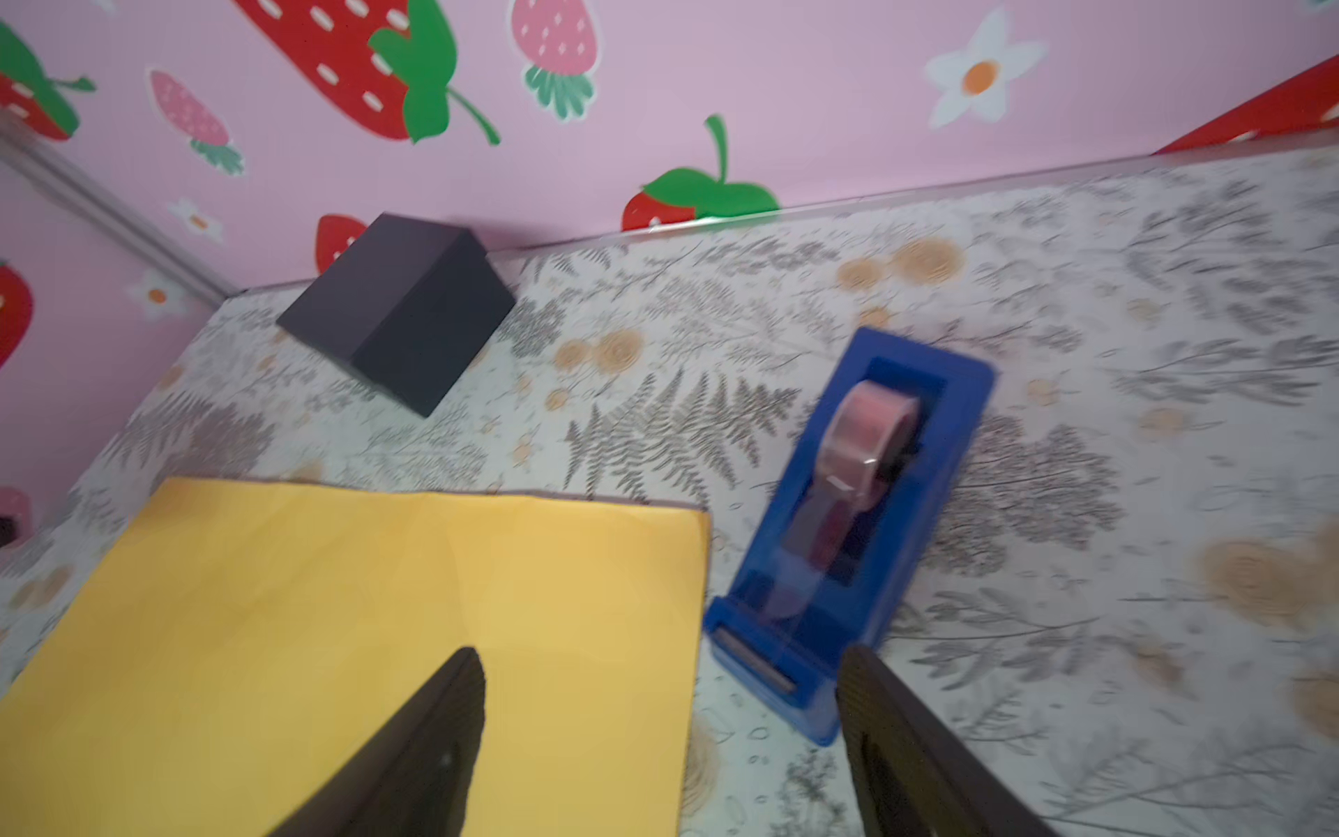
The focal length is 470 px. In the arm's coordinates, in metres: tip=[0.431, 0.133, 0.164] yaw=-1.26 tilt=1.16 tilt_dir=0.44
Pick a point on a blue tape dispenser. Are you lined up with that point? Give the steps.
Blue tape dispenser: pixel (811, 600)
Going straight down, the gripper lands at: (758, 753)
Gap right in the picture: about 0.032 m
Gap up in the picture: about 0.040 m
Picture right, in the arm's axes = (cos(yaw), sin(yaw)) = (cos(-1.26), sin(-1.26)) = (0.306, -0.952)
Picture up, in the arm's axes = (-sin(yaw), cos(yaw)) = (0.952, 0.306)
Move = gap right * picture right + gap up * picture up = 0.032 * (0.306, -0.952) + 0.040 * (0.952, 0.306) = (0.048, -0.018) m
New position = tip + move = (0.431, 0.133) + (0.048, -0.018) = (0.479, 0.115) m
Length of the move = sqrt(0.048^2 + (-0.018)^2) = 0.051 m
Lined up (within 0.02 m)? 0.051 >= 0.02, so no
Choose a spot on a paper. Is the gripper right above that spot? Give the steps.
Paper: pixel (272, 608)
Going straight down, the gripper lands at: (758, 753)
Gap right in the picture: about -0.339 m
Gap up in the picture: about 0.084 m
Picture right, in the arm's axes = (cos(yaw), sin(yaw)) = (cos(-1.26), sin(-1.26)) = (0.306, -0.952)
Picture up, in the arm's axes = (-sin(yaw), cos(yaw)) = (0.952, 0.306)
Move = gap right * picture right + gap up * picture up = -0.339 * (0.306, -0.952) + 0.084 * (0.952, 0.306) = (-0.024, 0.348) m
New position = tip + move = (0.431, 0.133) + (-0.024, 0.348) = (0.407, 0.481) m
Length of the move = sqrt((-0.024)^2 + 0.348^2) = 0.349 m
Lined up (within 0.02 m)? 0.349 >= 0.02, so no
